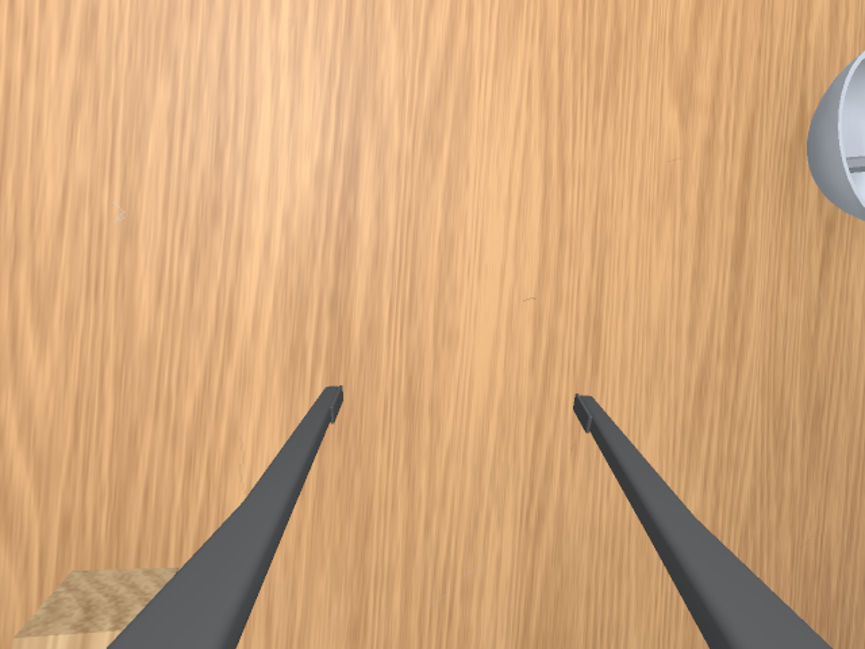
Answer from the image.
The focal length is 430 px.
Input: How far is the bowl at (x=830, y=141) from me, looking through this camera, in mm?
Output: around 229 mm
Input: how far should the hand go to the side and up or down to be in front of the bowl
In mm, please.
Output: right 203 mm and up 89 mm
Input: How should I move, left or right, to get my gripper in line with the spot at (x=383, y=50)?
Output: left
